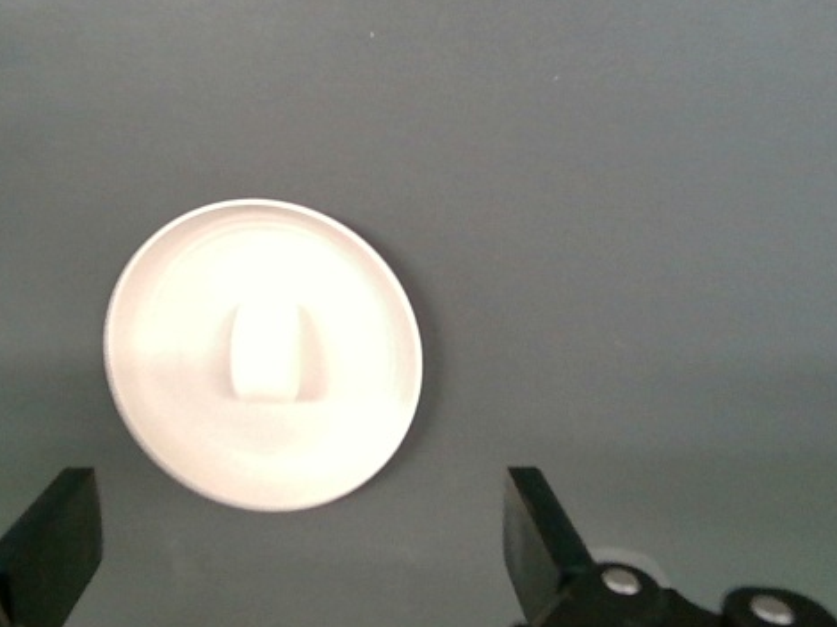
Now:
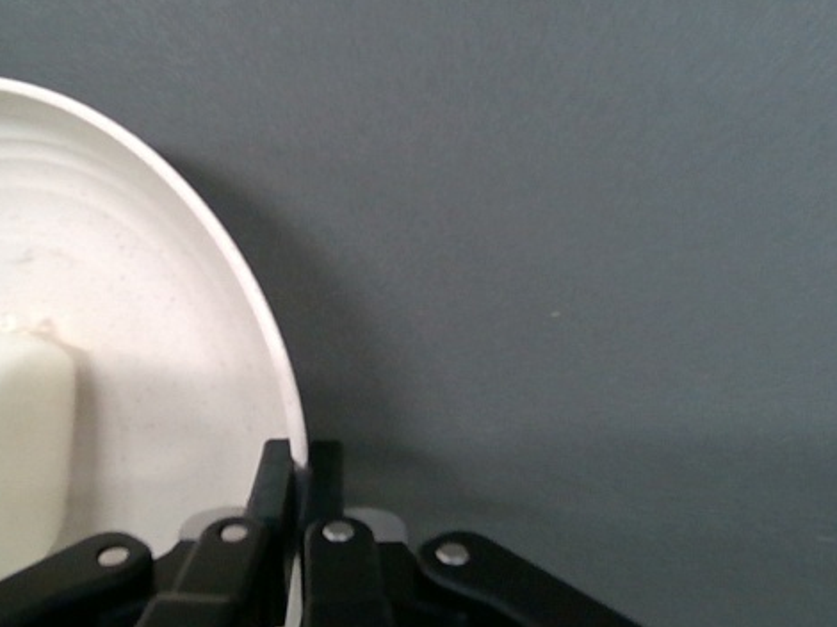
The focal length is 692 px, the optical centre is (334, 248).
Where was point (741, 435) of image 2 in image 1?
[576, 305]
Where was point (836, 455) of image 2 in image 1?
[616, 309]
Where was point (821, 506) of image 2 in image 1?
[611, 332]
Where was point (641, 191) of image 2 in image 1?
[525, 201]
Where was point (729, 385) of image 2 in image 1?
[569, 283]
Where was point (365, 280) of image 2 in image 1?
[404, 250]
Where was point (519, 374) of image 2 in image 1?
[476, 287]
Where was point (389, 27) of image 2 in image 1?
[406, 134]
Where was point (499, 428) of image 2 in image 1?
[469, 311]
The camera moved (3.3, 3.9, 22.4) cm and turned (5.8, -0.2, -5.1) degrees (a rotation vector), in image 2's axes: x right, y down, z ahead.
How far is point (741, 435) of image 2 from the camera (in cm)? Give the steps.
In image 1: (576, 305)
Lens distortion: small
With the camera's turn undone = (576, 305) rotated by (-5.8, 0.2, 5.1) degrees = (573, 398)
Parallax in x = 573 - 741 = -168 px
Pixels from centre = 573 - 334 = 239 px
Depth = (focal length * move right - pixels from centre * move ahead) / parallax = (692 * 3.3 - 239 * 22.4) / (-168) = (2283.6 - 5353.6) / (-168) = -3070 / (-168) = 18.3 cm
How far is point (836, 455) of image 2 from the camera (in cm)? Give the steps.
In image 1: (616, 309)
Lens distortion: small
With the camera's turn undone = (616, 309) rotated by (-5.8, 0.2, 5.1) degrees = (614, 406)
Parallax in x = 614 - 836 = -222 px
Pixels from centre = 614 - 334 = 280 px
Depth = (focal length * move right - pixels from centre * move ahead) / parallax = (692 * 3.3 - 280 * 22.4) / (-222) = (2283.6 - 6272) / (-222) = -3988.4 / (-222) = 18.0 cm
